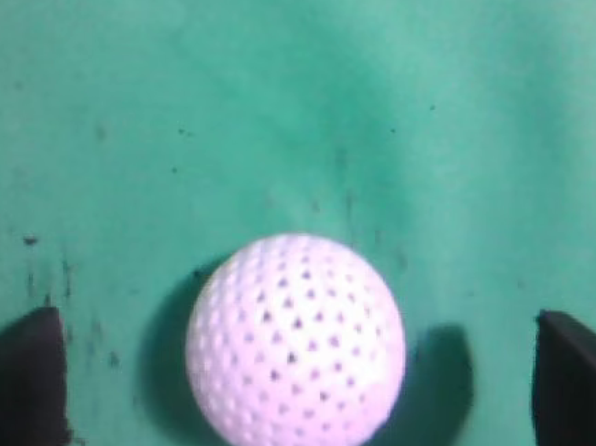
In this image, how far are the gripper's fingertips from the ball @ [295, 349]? ~1.0 cm
